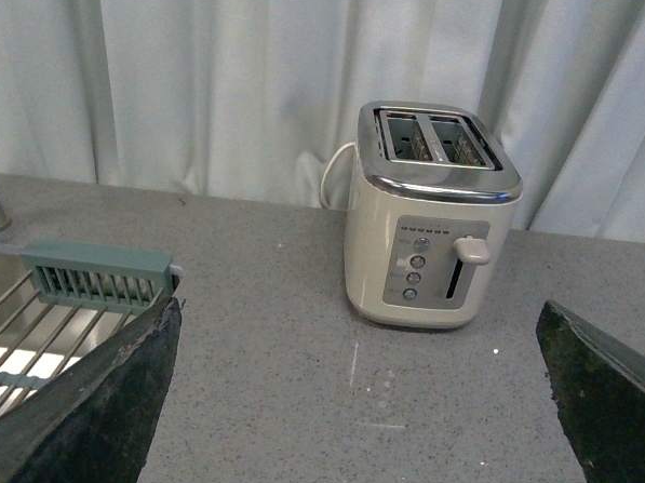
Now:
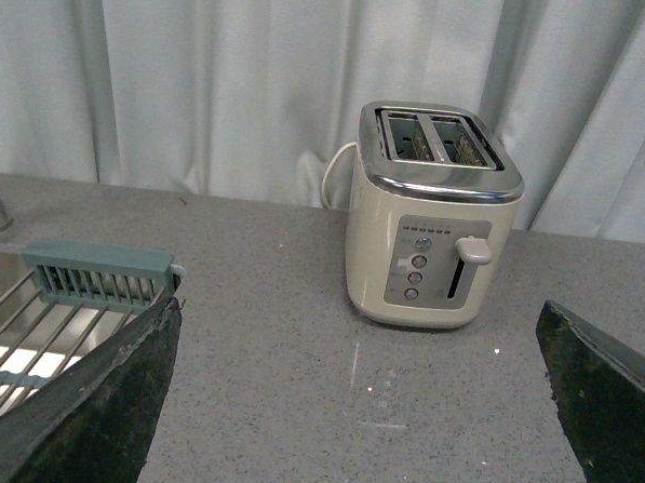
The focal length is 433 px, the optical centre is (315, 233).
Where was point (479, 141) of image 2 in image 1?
[477, 141]
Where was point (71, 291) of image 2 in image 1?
[70, 291]
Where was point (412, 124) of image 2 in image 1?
[410, 124]
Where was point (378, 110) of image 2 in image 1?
[377, 110]
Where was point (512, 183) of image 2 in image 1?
[511, 183]
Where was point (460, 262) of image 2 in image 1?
[459, 262]
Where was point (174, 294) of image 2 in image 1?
[173, 294]
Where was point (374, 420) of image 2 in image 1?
[372, 421]
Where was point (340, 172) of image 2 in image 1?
[339, 172]
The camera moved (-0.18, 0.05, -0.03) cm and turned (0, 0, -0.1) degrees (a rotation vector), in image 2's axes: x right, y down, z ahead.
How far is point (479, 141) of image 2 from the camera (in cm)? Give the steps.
Match in image 1: (477, 141)
Lens distortion: small
Corrected for the turn = (477, 141) rotated by (0, 0, 0.1) degrees = (477, 141)
Parallax in x = 477 - 479 = -2 px, too small to triangulate
Estimated depth ~ 46.9 cm
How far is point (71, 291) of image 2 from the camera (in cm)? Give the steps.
Match in image 1: (70, 291)
Lens distortion: small
Corrected for the turn = (70, 291) rotated by (0, 0, 0.1) degrees = (70, 291)
Parallax in x = 70 - 71 = -1 px, too small to triangulate
Estimated depth ~ 51.9 cm
